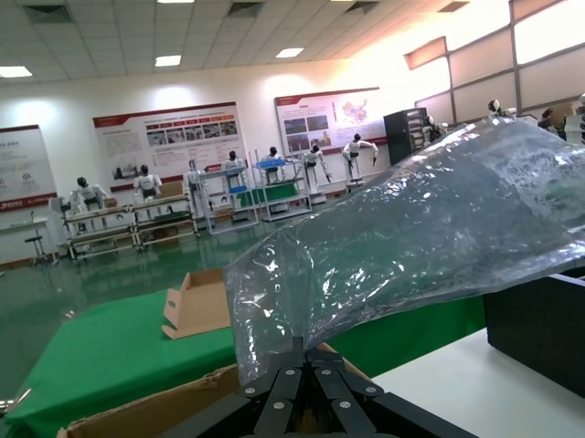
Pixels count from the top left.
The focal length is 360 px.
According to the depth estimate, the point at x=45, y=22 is 16.7 feet from the camera.
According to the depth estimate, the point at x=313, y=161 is 26.1 feet from the camera.
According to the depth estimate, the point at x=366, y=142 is 28.1 feet from the camera.
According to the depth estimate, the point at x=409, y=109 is 27.8 feet from the camera.
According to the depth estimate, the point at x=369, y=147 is 29.4 feet from the camera.
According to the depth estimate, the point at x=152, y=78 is 25.6 feet from the camera.
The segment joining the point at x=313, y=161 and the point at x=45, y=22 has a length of 17.0 feet.
